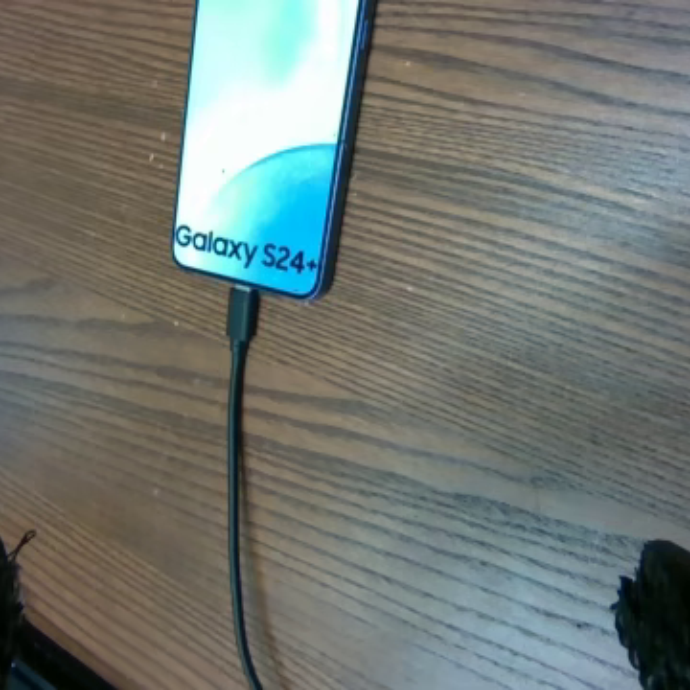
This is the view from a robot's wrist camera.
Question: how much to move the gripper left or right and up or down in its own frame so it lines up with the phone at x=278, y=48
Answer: 22 mm to the left, 75 mm up

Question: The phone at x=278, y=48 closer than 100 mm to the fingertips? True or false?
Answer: False

